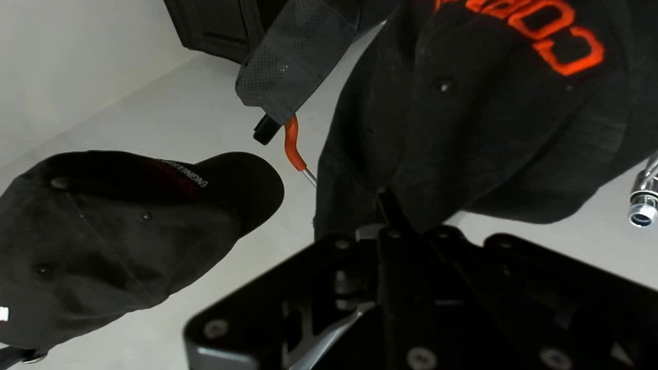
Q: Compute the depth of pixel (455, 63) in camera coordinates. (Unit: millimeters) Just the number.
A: 123
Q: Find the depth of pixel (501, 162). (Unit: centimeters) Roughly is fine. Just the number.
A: 13
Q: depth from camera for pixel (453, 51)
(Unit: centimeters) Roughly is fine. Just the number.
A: 12
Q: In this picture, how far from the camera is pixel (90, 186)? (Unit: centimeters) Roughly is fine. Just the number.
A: 27
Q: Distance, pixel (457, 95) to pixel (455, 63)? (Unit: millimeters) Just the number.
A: 10
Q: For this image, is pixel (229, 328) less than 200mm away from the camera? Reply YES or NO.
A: YES
